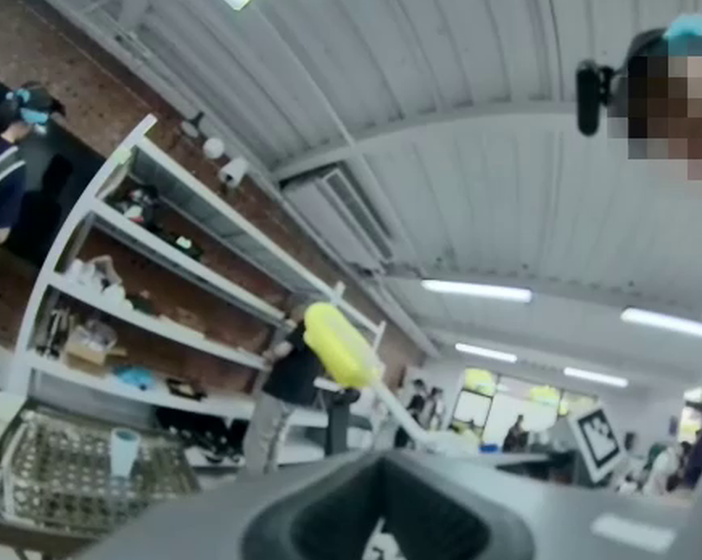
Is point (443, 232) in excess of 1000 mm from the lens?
Yes.
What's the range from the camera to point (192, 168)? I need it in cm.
180 cm.
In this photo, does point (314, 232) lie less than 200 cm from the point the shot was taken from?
No.
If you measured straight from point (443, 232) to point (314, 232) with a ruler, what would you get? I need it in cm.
135 cm.
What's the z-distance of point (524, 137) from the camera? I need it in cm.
126 cm.
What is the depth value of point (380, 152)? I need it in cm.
190 cm.
